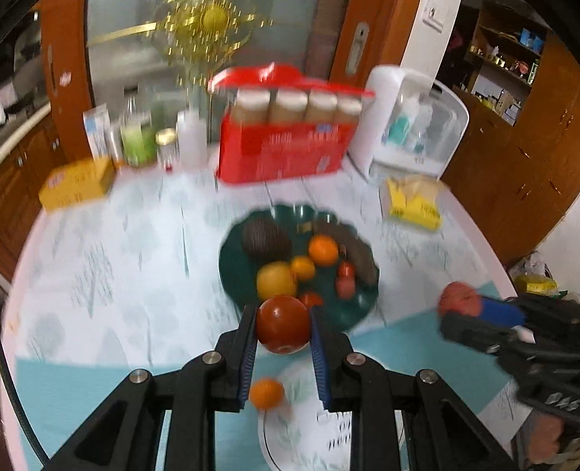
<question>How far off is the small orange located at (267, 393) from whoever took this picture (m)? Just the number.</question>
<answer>0.213</answer>
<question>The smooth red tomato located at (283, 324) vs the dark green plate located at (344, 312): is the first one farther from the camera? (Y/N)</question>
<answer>N</answer>
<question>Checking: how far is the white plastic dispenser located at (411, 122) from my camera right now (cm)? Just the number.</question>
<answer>51.6</answer>
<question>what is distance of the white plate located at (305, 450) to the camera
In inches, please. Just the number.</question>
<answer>7.8</answer>
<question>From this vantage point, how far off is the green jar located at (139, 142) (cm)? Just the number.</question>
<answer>40.6</answer>
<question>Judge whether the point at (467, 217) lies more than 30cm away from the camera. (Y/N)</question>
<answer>Y</answer>
